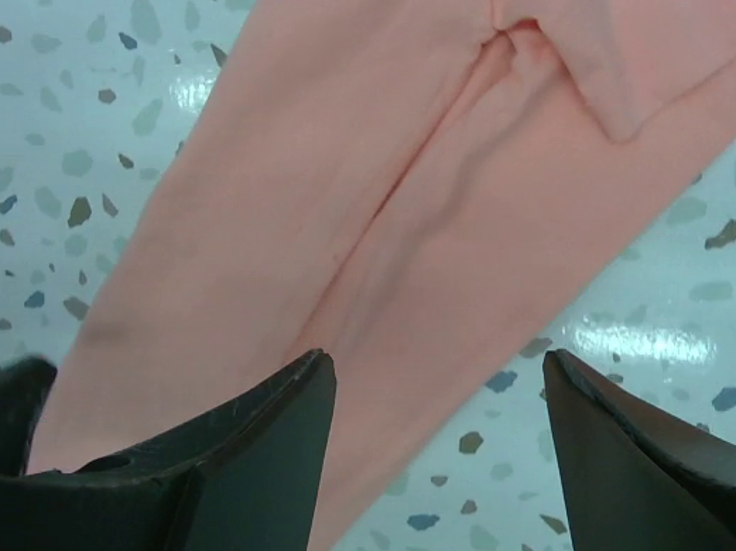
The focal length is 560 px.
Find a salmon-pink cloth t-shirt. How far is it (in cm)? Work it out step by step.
Location: (438, 132)
Edges: (255, 7), (559, 311)
Size in the image = sqrt((559 - 255)^2 + (311 - 7)^2) = 430 px
True size ≈ 21.9 cm
Depth = focal length * true size / size in the image = 560 * 21.9 / 430 = 28.5 cm
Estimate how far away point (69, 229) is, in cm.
32.0
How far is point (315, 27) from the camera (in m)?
0.277
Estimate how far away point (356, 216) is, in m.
0.292
